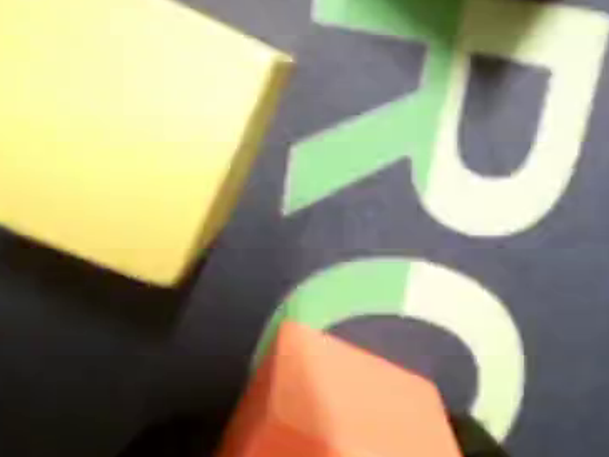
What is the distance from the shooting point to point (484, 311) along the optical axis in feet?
0.292

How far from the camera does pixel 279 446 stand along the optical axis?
0.228 feet

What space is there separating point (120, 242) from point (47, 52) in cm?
1.9

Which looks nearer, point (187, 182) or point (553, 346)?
point (187, 182)

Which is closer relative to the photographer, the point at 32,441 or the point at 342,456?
the point at 342,456

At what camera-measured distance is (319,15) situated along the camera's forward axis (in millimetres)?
78

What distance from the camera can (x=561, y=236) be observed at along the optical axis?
0.085m

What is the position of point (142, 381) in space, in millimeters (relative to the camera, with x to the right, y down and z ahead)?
(-25, 24, 96)

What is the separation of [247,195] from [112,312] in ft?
0.091

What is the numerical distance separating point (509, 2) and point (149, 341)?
73mm

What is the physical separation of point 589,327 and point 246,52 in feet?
0.227

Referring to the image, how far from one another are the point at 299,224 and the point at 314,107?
1.7 cm

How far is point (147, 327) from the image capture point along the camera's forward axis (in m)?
0.093

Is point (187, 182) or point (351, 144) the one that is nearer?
point (187, 182)

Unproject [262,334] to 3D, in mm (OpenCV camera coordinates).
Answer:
(-6, 17, 93)

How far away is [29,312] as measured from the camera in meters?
0.093

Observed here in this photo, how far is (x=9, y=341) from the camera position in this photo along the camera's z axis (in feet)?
0.311

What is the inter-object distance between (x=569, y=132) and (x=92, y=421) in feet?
0.284

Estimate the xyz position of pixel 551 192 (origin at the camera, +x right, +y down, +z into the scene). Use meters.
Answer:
(0.037, -0.005, 0.083)

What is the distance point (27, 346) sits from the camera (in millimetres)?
95

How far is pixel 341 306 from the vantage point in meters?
0.090
